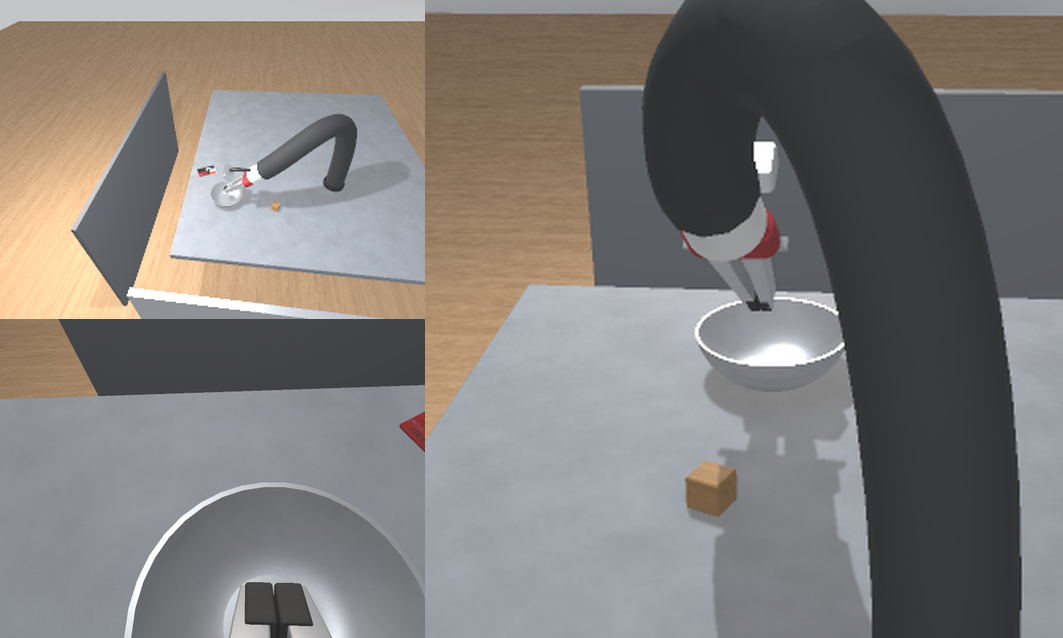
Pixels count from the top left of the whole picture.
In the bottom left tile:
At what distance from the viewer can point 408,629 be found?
13.6cm

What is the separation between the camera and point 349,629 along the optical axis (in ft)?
0.52

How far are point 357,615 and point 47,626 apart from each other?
0.17 meters

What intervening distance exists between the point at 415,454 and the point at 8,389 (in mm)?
1296

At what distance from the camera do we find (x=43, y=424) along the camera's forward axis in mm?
247

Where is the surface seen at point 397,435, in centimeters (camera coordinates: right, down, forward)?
(15.0, -3.5, 22.9)

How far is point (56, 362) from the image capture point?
3.868ft

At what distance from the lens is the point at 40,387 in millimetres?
1116

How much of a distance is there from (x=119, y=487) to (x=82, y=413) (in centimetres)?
8.1

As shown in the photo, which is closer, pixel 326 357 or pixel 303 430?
pixel 303 430

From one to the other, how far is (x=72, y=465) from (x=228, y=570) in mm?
139

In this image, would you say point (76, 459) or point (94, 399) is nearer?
point (76, 459)

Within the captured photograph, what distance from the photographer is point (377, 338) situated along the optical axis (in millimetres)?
576

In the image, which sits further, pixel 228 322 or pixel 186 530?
pixel 228 322

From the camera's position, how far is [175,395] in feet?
0.85

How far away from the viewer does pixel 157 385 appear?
680mm

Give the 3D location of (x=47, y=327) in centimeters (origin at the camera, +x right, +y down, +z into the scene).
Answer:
(-67.8, -62.5, 128.3)
